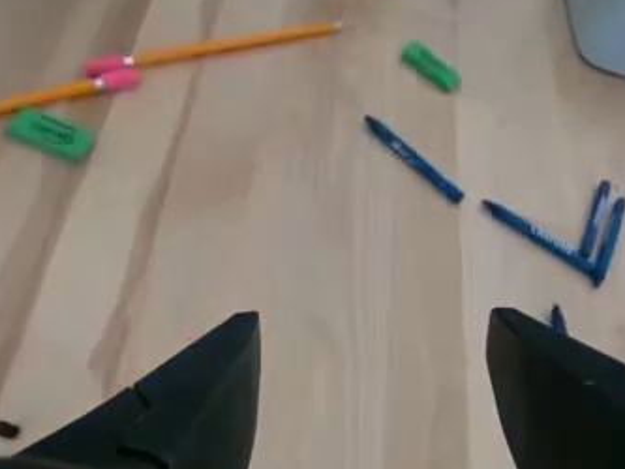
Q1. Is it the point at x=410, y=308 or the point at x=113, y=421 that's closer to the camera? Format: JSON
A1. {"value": "point at x=113, y=421"}

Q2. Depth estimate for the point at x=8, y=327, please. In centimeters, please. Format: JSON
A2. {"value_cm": 29.3}

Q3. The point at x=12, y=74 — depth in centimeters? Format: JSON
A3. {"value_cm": 36.7}

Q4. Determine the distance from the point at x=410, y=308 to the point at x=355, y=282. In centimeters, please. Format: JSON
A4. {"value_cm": 3.6}

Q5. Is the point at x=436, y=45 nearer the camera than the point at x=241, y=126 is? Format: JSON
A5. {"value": false}

